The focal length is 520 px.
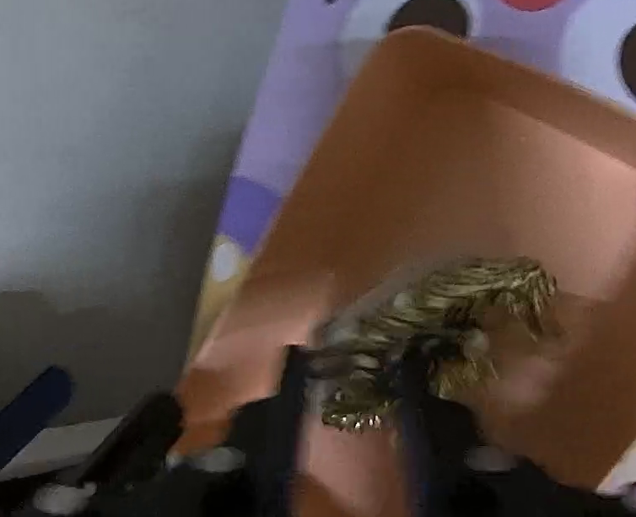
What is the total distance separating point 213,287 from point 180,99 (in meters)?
0.58

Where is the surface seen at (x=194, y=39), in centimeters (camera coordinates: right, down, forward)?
(-19.5, -33.5, 73.0)

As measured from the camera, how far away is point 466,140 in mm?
179

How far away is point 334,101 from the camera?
0.723ft

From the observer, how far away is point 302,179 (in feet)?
0.55

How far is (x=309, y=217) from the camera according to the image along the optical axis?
18.0 cm

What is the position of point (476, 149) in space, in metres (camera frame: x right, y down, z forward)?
(0.057, -0.039, 0.177)

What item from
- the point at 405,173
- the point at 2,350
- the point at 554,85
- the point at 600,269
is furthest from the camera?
the point at 2,350

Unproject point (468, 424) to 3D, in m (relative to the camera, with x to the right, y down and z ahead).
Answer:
(0.028, 0.032, 0.092)

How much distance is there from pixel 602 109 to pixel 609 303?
2.45 inches

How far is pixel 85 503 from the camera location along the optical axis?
7.0cm

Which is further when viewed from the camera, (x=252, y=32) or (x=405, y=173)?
(x=252, y=32)

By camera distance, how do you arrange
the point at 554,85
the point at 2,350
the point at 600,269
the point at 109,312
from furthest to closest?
the point at 109,312 → the point at 2,350 → the point at 600,269 → the point at 554,85

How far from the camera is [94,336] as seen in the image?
0.72 metres

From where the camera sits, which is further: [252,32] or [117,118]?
[252,32]

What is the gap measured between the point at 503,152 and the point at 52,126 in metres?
0.61

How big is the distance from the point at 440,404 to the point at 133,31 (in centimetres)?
70.9

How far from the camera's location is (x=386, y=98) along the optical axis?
170 millimetres

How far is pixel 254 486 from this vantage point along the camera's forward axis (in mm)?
79

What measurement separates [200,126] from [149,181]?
0.12 metres

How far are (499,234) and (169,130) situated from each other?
672 mm

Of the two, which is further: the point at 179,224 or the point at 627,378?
the point at 179,224

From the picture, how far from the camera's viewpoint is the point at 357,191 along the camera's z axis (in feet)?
0.62
